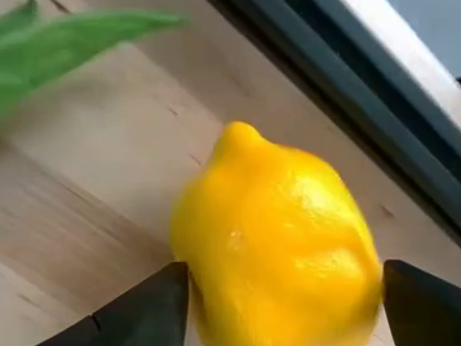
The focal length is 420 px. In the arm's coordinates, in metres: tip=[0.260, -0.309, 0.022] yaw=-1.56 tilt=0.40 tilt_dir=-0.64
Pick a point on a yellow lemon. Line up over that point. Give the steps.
Yellow lemon: pixel (275, 257)
Spot straight below the gripper: (292, 276)
Error right in the picture ≈ -0.010 m
Error up in the picture ≈ 0.008 m
Picture right, in the arm's axes = (cos(yaw), sin(yaw)) = (cos(-1.56), sin(-1.56)) = (0.011, -1.000)
Picture up, in the arm's axes = (-sin(yaw), cos(yaw)) = (1.000, 0.011)
Move = error right × picture right + error up × picture up = -0.010 × (0.011, -1.000) + 0.008 × (1.000, 0.011) = (0.008, 0.010) m
New position = tip + move = (0.260, -0.309) + (0.008, 0.010) = (0.268, -0.299) m
Length of the move = √(0.008² + 0.010²) = 0.013 m
Lined up already (within 0.02 m)? 0.013 < 0.02, so yes
